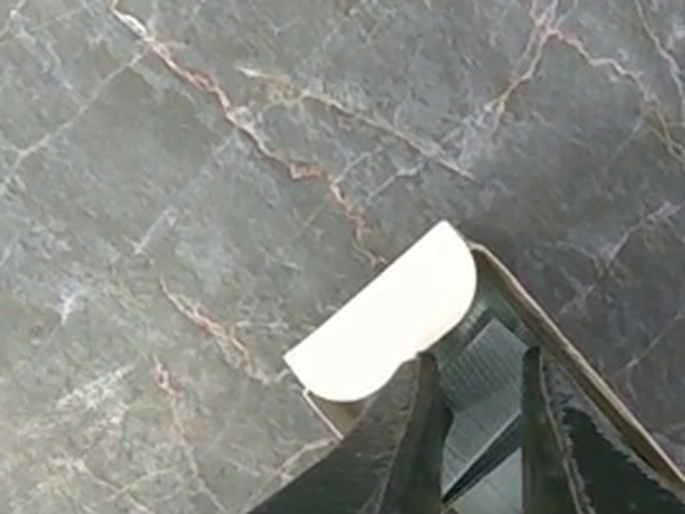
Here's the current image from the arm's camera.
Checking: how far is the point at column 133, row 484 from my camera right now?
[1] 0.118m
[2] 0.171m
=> 2
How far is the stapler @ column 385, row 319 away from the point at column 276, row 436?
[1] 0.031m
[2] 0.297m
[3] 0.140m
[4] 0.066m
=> 1
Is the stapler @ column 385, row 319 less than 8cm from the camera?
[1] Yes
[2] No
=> 2
